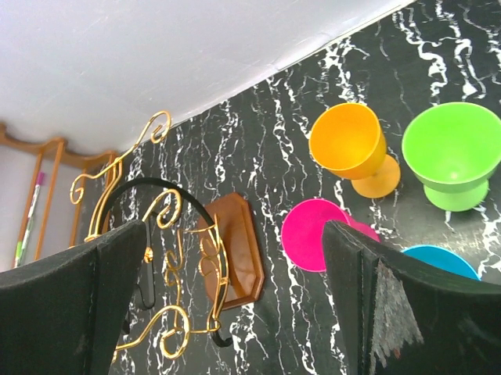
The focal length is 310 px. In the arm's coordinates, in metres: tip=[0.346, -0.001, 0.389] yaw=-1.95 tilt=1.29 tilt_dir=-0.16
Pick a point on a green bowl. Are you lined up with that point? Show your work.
Green bowl: pixel (451, 144)
Spot straight below the gripper: (391, 271)
Gap right in the picture ≈ 0.101 m
Gap up in the picture ≈ 0.110 m
Picture right, in the arm's axes = (cos(yaw), sin(yaw)) = (cos(-1.95), sin(-1.95)) = (-0.370, -0.929)
Picture up, in the arm's axes = (-sin(yaw), cos(yaw)) = (0.929, -0.370)
Move = gap right × picture right + gap up × picture up = 0.101 × (-0.370, -0.929) + 0.110 × (0.929, -0.370) = (0.065, -0.135) m
Goal = tip + move = (0.346, -0.001) + (0.065, -0.135) = (0.411, -0.136) m
Length of the move = √(0.065² + (-0.135)²) = 0.150 m
Lined up (within 0.02 m)? 0.150 ≥ 0.02, so no
